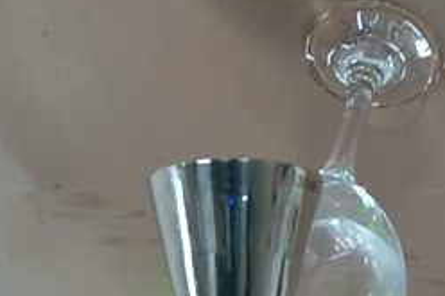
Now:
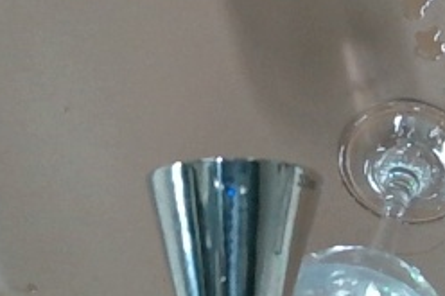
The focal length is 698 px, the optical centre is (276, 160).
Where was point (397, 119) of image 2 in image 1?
[353, 17]
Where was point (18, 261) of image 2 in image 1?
[41, 165]
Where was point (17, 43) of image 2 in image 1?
out of view
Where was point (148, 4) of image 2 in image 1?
out of view
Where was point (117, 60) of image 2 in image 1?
out of view
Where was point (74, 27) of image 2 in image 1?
out of view
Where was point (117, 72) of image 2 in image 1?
out of view
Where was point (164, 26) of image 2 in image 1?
out of view
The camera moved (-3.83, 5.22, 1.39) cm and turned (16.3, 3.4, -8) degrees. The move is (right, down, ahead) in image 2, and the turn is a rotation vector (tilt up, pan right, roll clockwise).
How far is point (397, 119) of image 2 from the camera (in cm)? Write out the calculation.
In image 1: (353, 17)
Lens distortion: small
Corrected for the turn = (353, 17) rotated by (-16.3, -3.4, 8) degrees = (315, 226)
Shift in y = 226 - 119 = 107 px
Pixels from centre = 226 - 160 = 66 px
Depth = (focal length * move down - pixels from centre * move ahead) / shift = (698 * 5.22 - 66 * 1.39) / 107 = (3643.56 - 91.74) / 107 = 3551.82 / 107 = 33.2 cm
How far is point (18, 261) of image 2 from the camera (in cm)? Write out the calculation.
In image 1: (41, 165)
Lens distortion: small
Corrected for the turn = (41, 165) rotated by (-16.3, -3.4, 8) degrees = (-29, 333)
Shift in y = 333 - 261 = 72 px
Pixels from centre = 333 - 160 = 173 px
Depth = (focal length * move down - pixels from centre * move ahead) / shift = (698 * 5.22 - 173 * 1.39) / 72 = (3643.56 - 240.47) / 72 = 3403.09 / 72 = 47.3 cm
